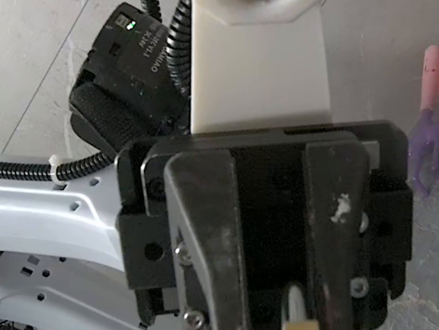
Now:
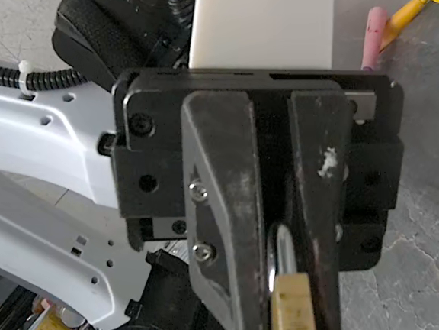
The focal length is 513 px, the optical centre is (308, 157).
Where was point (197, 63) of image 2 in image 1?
moved
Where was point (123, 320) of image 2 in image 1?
out of view
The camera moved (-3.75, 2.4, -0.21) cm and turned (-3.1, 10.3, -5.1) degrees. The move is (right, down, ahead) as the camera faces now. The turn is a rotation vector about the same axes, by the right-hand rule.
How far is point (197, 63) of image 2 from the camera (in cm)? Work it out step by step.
In image 1: it moved, so can't triangulate
Depth by eye: about 17.7 cm
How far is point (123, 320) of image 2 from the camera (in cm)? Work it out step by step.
In image 1: out of view, so can't triangulate
Depth by eye: about 43.6 cm
